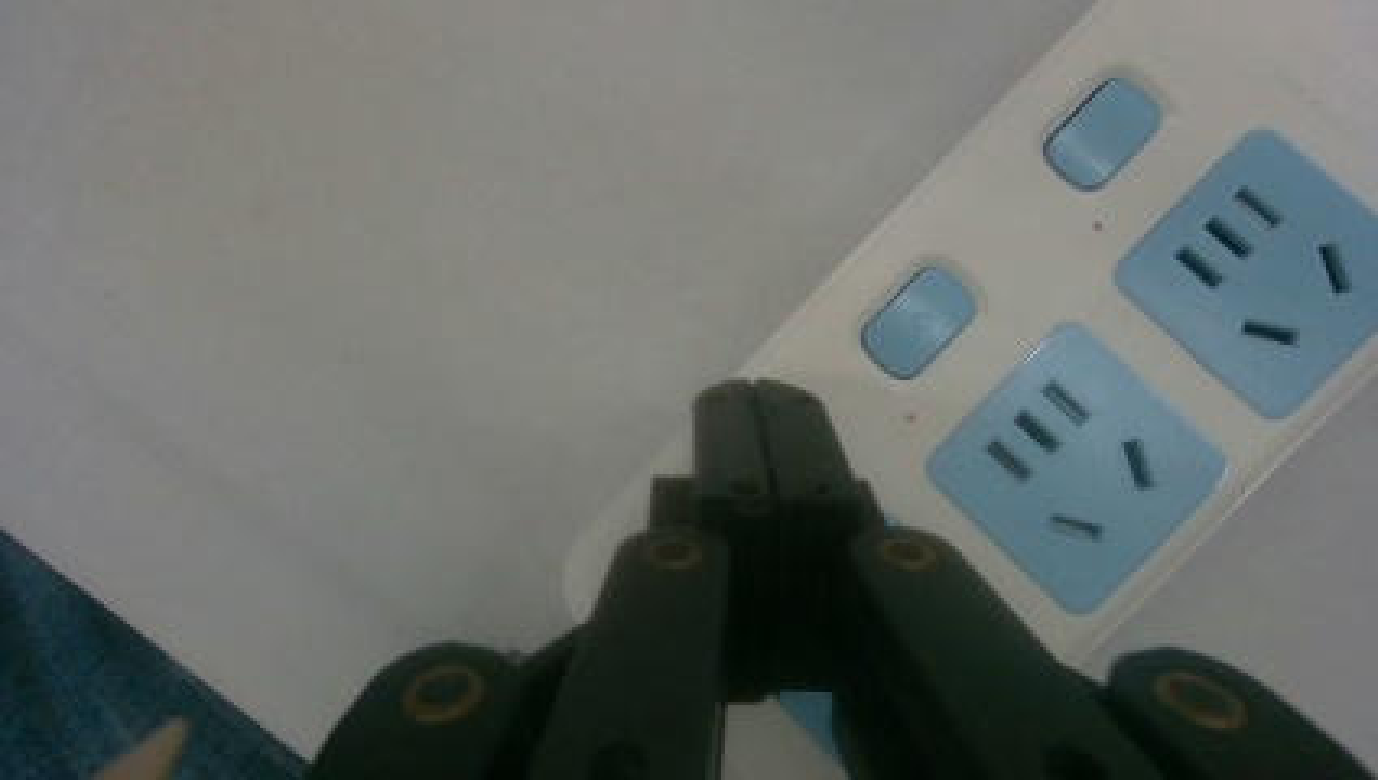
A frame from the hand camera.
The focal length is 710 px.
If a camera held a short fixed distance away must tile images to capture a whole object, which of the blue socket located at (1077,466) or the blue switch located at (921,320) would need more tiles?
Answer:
The blue socket.
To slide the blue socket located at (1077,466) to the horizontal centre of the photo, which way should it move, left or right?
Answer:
Left.
